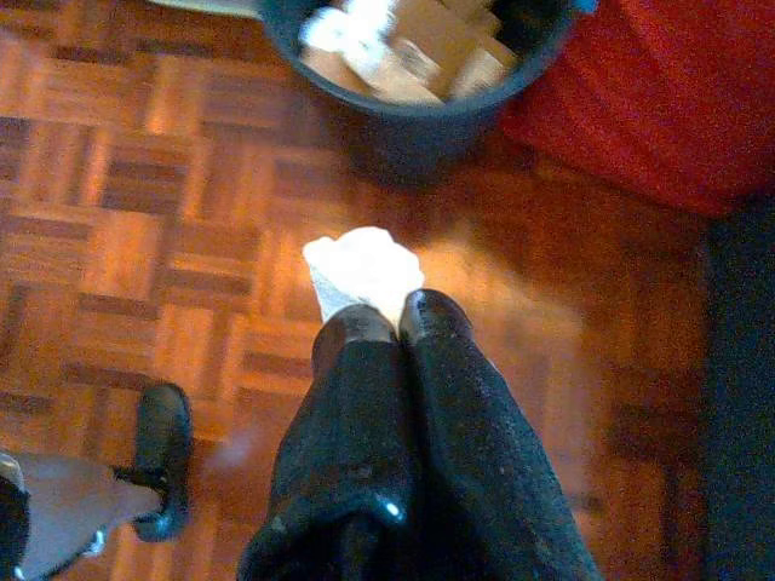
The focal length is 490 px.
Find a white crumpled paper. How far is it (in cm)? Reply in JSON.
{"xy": [361, 265], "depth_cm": 9.9}
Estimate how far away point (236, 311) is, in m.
0.69
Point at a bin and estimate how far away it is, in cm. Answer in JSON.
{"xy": [412, 73], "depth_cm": 57.1}
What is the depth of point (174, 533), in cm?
63.6
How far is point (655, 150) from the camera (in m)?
0.54
